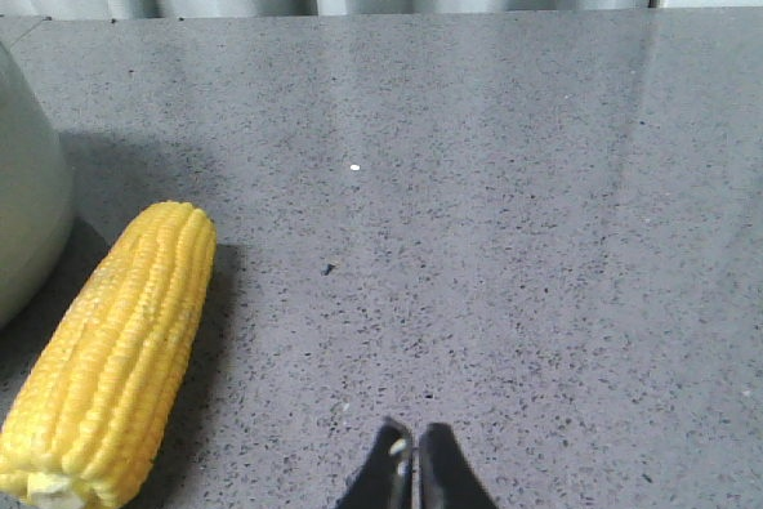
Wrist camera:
How far does the arm still need to advance before the fingertips are even with the corn located at (x=86, y=418)? [centimetres] 9 cm
Sideways move to line up with the corn located at (x=86, y=418), please. [centimetres] 11 cm left
